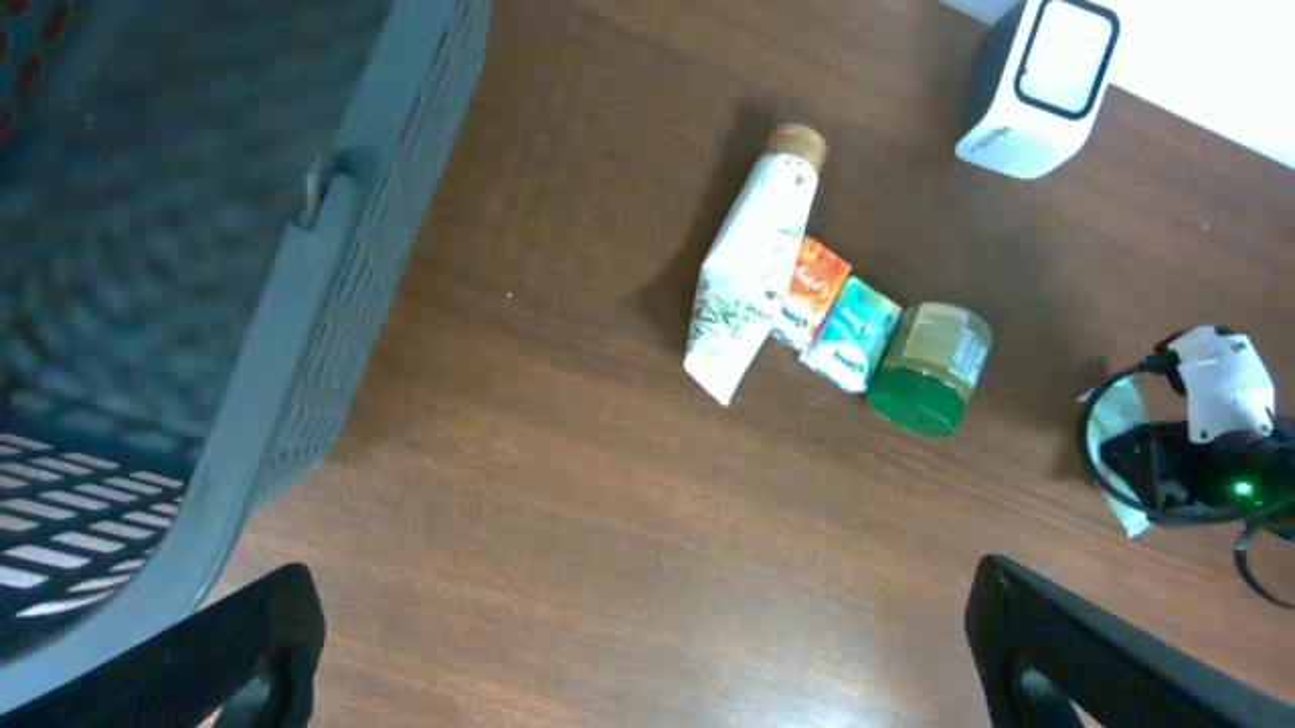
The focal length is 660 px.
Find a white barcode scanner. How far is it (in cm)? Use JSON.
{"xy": [1045, 51], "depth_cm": 50.6}
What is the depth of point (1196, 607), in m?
0.559
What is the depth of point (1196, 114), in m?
0.624
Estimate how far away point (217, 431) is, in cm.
18.3
